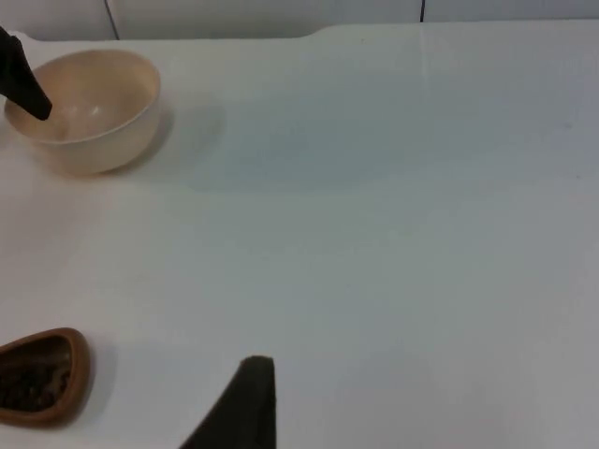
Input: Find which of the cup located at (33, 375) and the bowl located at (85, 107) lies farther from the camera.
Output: the bowl
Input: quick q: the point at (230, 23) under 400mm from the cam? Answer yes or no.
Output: no
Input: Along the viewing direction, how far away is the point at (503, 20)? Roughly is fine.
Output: 723mm
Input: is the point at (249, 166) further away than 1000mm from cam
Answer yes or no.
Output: no
